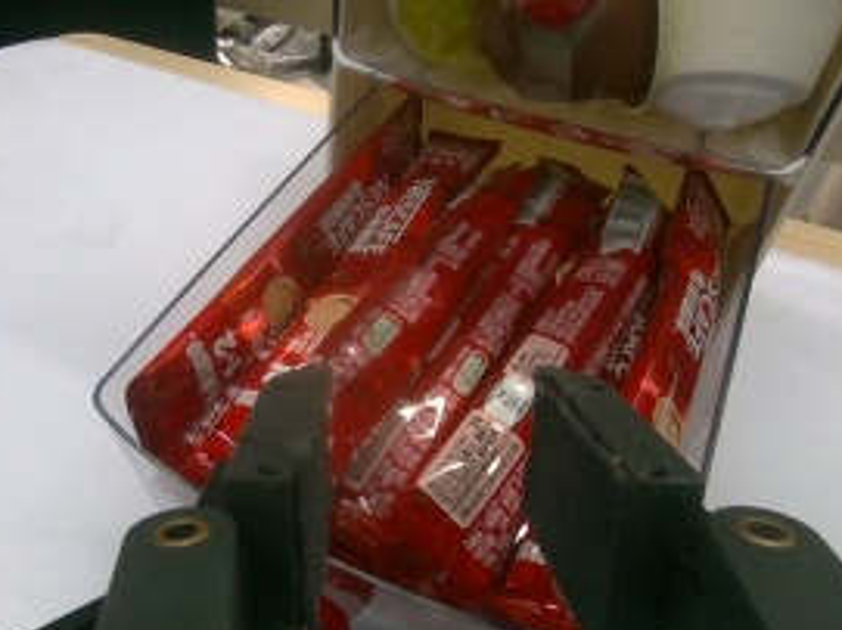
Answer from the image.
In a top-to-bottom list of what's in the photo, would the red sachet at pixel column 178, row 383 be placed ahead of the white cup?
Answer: no
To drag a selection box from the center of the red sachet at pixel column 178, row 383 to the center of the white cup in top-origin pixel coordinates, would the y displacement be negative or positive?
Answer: negative
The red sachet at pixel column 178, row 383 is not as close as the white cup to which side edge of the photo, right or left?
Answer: right
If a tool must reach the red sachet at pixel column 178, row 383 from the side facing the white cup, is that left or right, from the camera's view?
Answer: right
